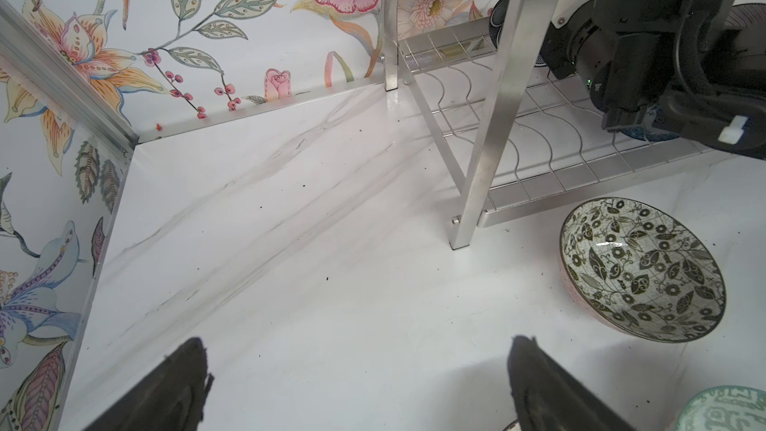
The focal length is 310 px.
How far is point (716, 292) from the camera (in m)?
0.24
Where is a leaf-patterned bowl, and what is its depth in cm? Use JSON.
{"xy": [641, 270], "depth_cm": 29.5}
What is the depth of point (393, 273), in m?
0.34
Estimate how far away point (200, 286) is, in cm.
35.8
